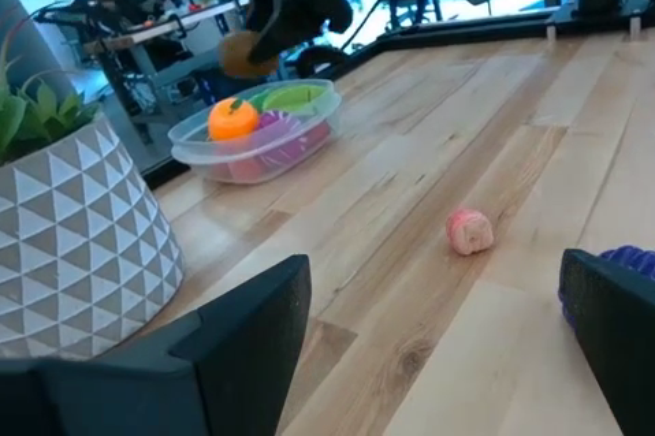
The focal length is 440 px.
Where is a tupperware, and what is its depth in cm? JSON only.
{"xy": [246, 160], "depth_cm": 42.2}
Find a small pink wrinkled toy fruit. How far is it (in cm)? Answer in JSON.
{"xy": [468, 226], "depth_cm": 26.5}
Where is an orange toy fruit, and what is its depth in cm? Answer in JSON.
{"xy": [231, 122], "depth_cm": 43.6}
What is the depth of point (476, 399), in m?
0.193
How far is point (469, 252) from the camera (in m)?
0.270
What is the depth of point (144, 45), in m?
3.209
